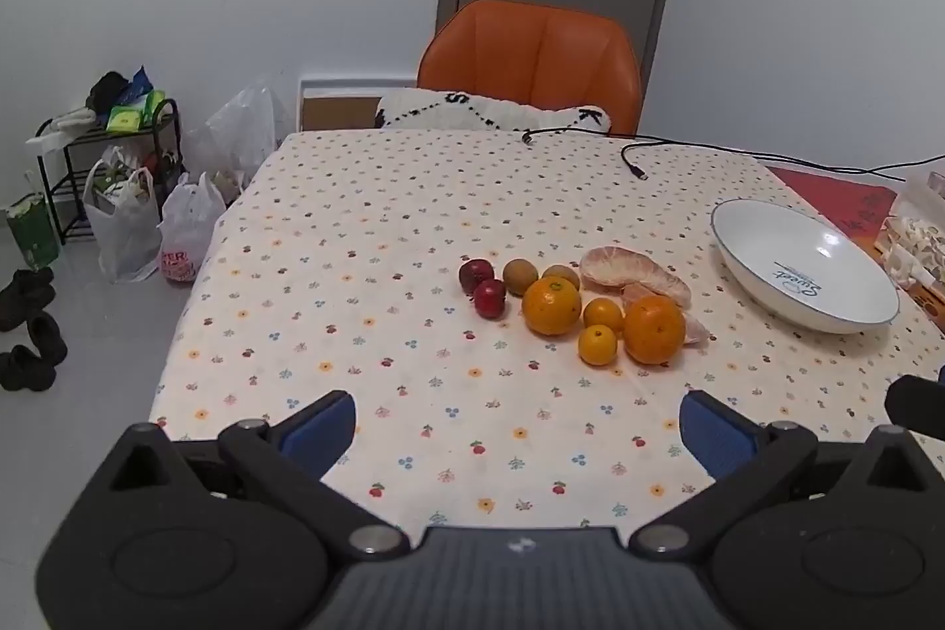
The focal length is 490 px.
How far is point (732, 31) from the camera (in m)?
1.334
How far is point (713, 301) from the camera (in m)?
0.376
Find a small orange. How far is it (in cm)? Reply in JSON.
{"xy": [655, 327], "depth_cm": 29.1}
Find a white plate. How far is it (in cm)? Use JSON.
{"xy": [794, 264], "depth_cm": 44.1}
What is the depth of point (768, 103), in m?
1.241
